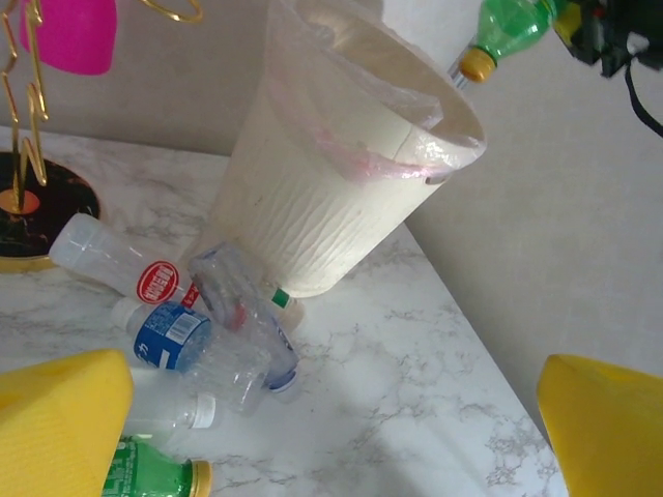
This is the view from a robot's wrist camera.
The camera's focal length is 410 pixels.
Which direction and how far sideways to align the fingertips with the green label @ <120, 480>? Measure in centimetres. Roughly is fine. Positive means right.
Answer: -15
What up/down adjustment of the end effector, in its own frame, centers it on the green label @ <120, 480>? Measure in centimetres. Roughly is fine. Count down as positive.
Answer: 21
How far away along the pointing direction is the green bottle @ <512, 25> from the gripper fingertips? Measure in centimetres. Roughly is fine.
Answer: 34
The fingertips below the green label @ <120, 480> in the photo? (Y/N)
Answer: N
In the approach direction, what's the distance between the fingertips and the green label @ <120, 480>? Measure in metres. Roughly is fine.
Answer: 0.09
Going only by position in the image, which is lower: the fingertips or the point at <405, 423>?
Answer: the point at <405, 423>
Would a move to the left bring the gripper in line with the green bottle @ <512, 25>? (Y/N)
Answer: N
